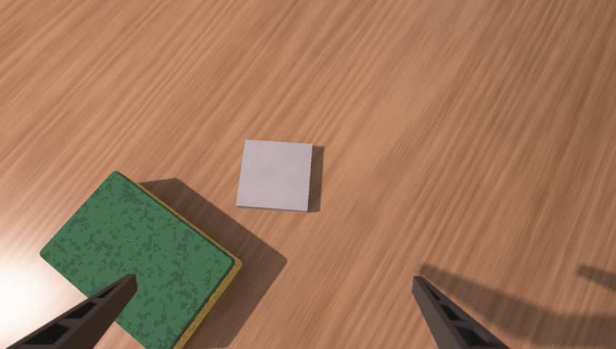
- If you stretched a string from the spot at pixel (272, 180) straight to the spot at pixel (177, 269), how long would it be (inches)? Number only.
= 3.3
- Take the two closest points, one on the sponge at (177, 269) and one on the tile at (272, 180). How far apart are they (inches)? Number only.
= 1.1
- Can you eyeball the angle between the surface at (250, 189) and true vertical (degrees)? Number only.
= 90
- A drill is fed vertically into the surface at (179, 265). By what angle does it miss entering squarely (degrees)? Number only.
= 0
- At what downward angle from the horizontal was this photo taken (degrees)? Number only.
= 72
